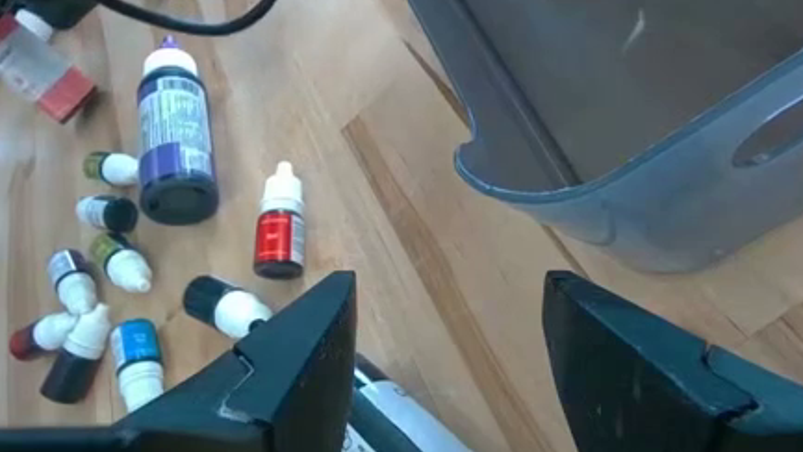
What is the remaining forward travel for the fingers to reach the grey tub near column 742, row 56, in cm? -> ~7.9 cm
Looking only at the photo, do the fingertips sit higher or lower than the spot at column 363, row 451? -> higher
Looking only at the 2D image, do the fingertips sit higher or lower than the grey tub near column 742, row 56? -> lower
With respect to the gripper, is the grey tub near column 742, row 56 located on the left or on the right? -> right
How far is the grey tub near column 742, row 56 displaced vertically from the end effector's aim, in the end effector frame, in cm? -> up: 3.4 cm
